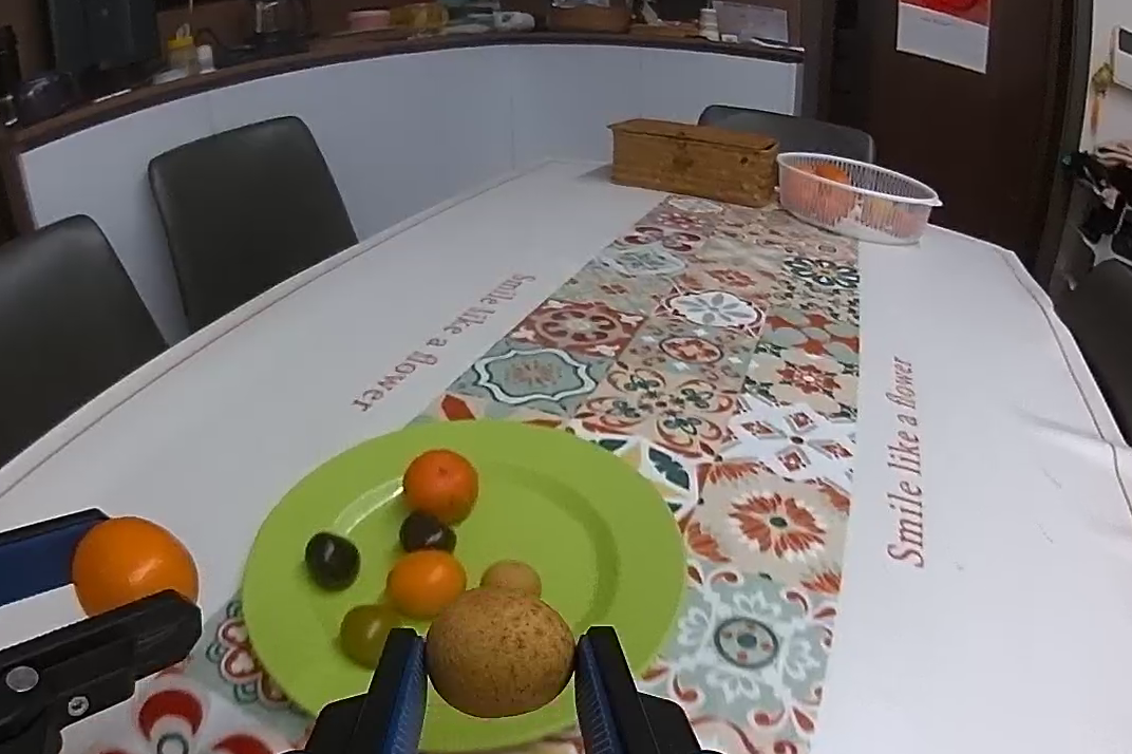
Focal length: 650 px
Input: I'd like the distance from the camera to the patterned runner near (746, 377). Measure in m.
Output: 0.475 metres
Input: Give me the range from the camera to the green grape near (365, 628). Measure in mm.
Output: 272 millimetres
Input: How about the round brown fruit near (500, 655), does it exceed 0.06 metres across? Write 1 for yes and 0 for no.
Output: 0
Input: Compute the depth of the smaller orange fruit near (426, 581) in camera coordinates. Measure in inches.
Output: 11.5 inches
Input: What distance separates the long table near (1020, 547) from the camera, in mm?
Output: 314 millimetres
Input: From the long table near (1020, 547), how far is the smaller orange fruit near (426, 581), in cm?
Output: 36.4 centimetres
